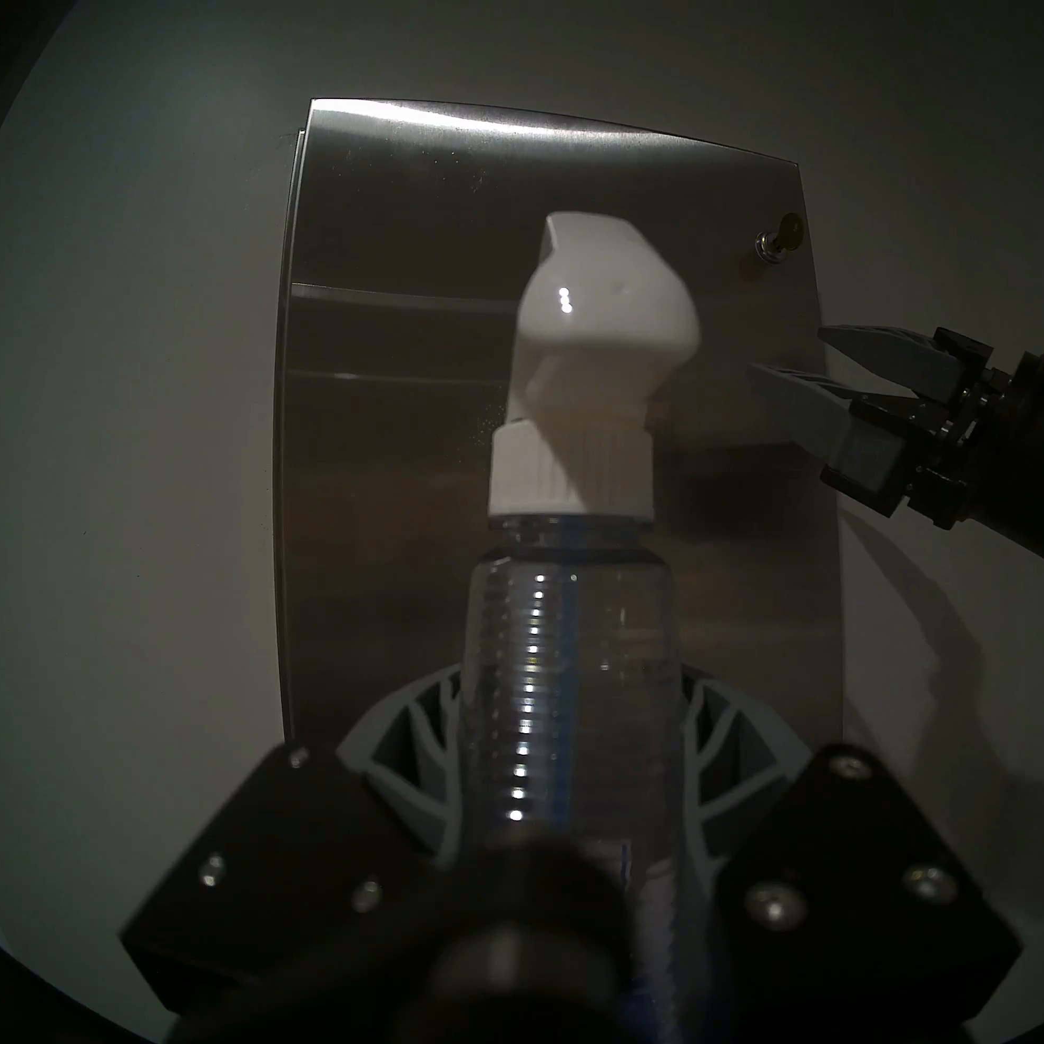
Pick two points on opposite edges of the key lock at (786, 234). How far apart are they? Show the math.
True size ≈ 3.1 cm
Edges: (759, 256), (803, 222)
Size in pixels = √((803 - 759)² + (256 - 222)²) = 56 px
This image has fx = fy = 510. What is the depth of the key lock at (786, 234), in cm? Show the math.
Distance from the camera = focal length · true size / size in pixels = 510 · 3.1 / 56 = 28.2 cm
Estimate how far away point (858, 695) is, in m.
0.368
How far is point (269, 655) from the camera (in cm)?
26.7
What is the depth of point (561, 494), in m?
0.095
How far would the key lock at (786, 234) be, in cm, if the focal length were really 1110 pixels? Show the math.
Distance from the camera = focal length · true size / size in pixels = 1110 · 3.1 / 56 = 61.4 cm
